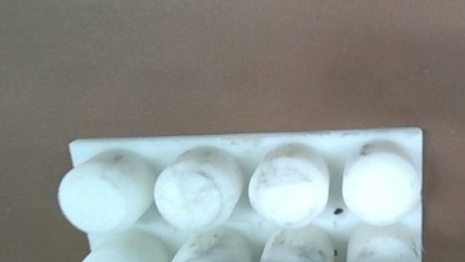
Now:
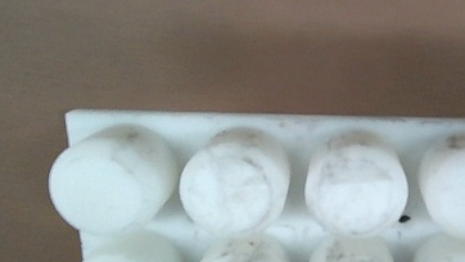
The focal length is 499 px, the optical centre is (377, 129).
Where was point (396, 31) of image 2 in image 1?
[61, 1]
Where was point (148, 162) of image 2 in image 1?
moved
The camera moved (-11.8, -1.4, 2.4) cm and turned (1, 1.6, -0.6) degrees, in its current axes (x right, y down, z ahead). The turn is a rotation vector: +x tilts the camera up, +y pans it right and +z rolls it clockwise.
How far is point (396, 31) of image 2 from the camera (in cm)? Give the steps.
Match in image 1: (61, 1)
Lens distortion: small
Corrected for the turn = (61, 1) rotated by (-1, -1.6, 0.6) degrees = (44, 5)
Disparity in x = 44 − 396 = -352 px
Pixels from centre = 44 − 377 = -333 px
Depth = (focal length × move right − pixels from centre × move ahead) / disparity = (499 × (-11.8) − (-333) × 2.4) / (-352) = (-5888.2 − (-799.2)) / (-352) = -5089 / (-352) = 14.5 cm
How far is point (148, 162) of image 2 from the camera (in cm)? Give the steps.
Match in image 1: it moved, so can't triangulate
Depth by eye ≈ 12.7 cm
